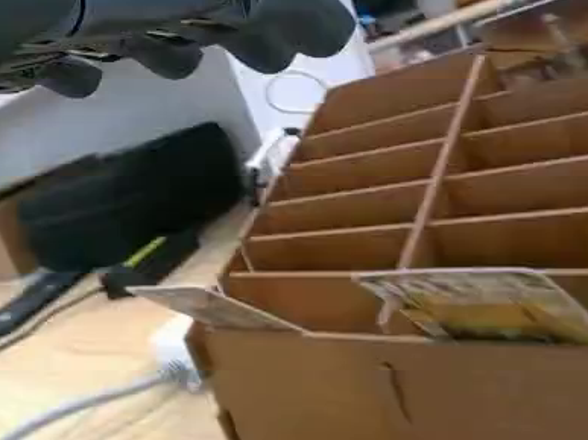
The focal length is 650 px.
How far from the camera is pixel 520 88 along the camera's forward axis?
0.952 feet

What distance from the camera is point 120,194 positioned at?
66.0cm

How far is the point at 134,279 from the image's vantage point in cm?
59.0

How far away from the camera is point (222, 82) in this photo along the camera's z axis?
726mm
